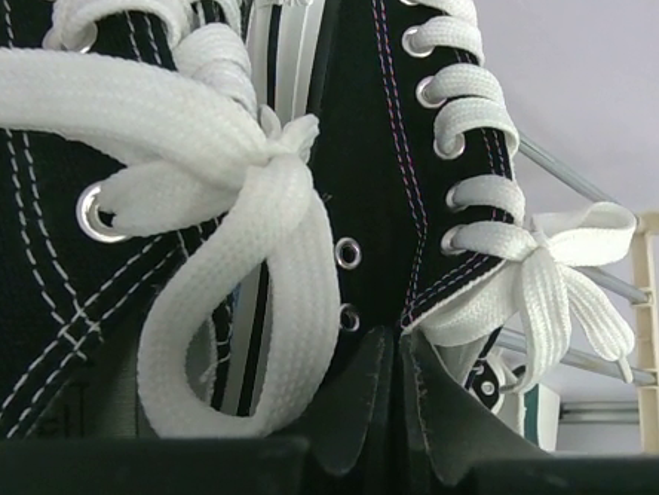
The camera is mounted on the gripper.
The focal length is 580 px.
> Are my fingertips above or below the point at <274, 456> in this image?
The fingertips appear above the point at <274, 456> in the image.
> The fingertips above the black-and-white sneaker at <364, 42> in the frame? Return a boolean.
False.
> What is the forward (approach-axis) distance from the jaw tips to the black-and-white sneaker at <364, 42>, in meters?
0.062 m ahead.
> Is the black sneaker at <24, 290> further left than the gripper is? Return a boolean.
true
